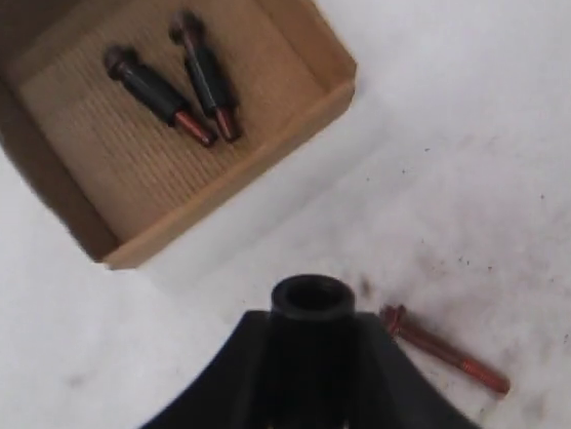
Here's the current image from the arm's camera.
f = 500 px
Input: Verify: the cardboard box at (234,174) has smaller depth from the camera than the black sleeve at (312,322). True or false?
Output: False.
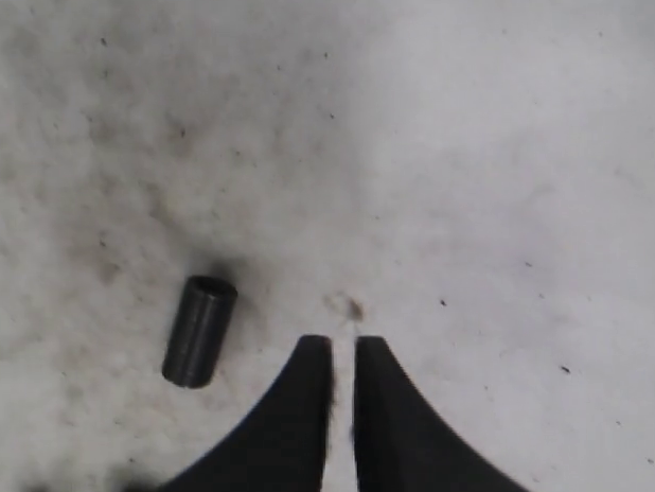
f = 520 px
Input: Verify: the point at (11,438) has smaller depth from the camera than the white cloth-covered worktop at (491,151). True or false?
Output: False.
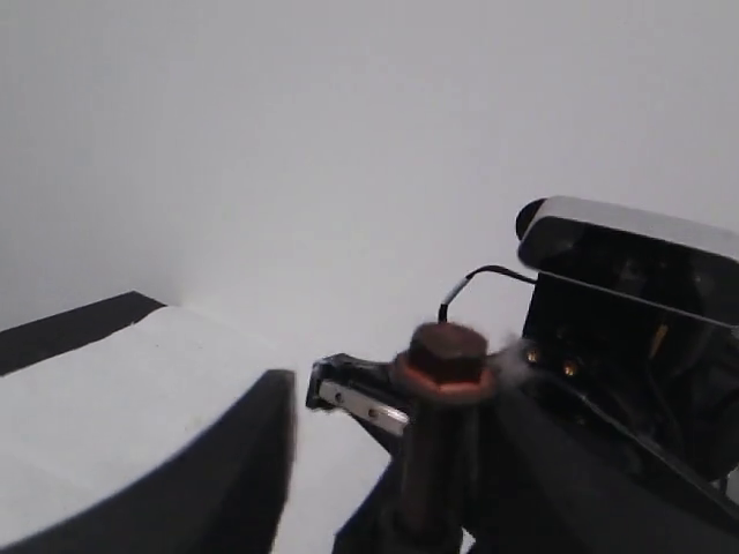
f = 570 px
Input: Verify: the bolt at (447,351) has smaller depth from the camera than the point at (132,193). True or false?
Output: True.
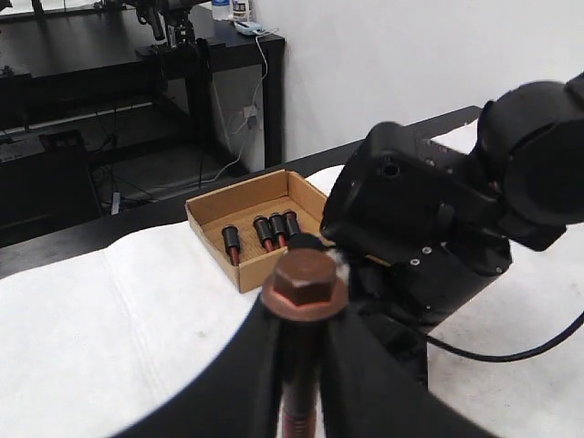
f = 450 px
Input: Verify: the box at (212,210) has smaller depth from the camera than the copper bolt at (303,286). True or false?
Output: False.
